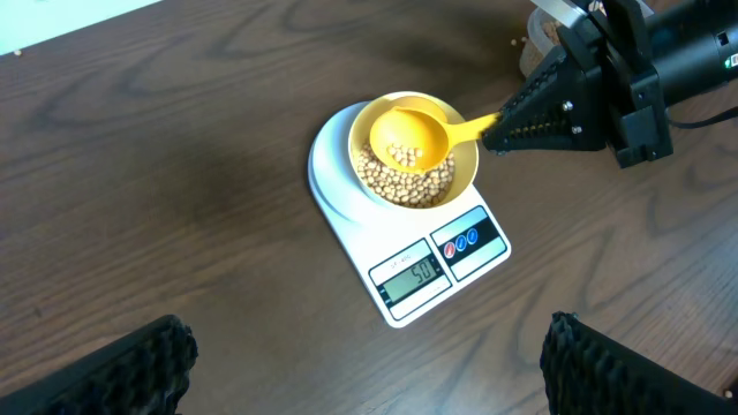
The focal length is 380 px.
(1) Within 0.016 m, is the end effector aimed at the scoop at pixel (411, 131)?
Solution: No.
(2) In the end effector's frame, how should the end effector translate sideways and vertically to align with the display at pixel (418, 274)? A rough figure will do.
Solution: Right by 0.04 m, down by 0.15 m.
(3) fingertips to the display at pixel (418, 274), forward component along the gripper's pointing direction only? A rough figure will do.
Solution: About 0.23 m.
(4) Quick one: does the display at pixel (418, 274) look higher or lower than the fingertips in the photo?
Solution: Higher.
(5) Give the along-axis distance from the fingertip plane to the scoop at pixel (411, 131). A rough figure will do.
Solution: About 0.24 m.
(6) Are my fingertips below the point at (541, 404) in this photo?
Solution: No.
